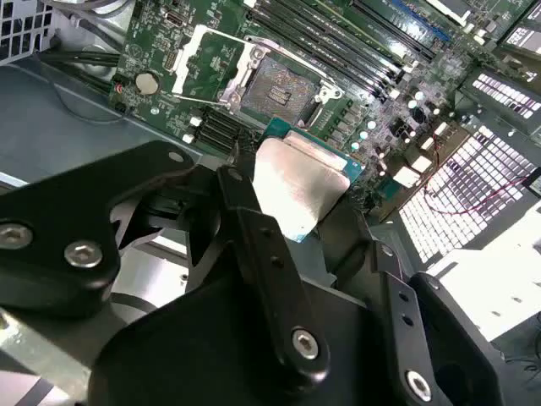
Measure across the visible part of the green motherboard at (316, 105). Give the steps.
Physical size ≈ 32.9 cm
Edges: (112, 105), (453, 105)
Size in the image = 453 − 112 = 341 px
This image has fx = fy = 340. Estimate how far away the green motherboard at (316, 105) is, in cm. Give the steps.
Depth = focal length × physical size / size in the image = 340 × 32.9 / 341 = 32.8 cm
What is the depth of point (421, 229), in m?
0.307
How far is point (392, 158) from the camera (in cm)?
35.3
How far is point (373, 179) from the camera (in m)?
0.371
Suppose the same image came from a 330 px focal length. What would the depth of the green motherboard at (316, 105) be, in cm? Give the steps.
Depth = focal length × physical size / size in the image = 330 × 32.9 / 341 = 31.8 cm
